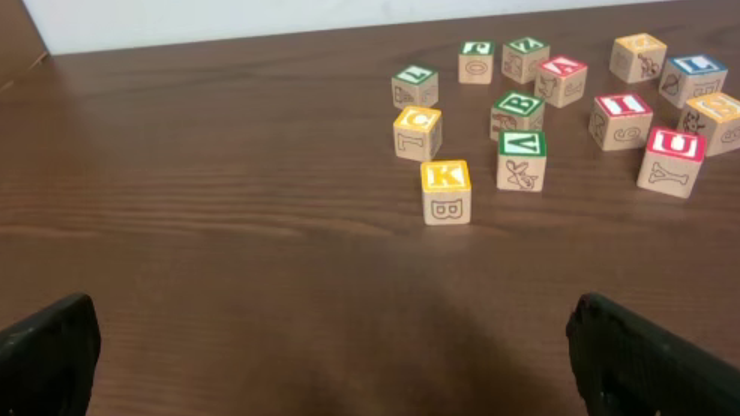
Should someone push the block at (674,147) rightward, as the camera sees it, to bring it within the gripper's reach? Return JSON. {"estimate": "no"}
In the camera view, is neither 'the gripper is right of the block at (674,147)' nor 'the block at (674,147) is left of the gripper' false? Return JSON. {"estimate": "no"}
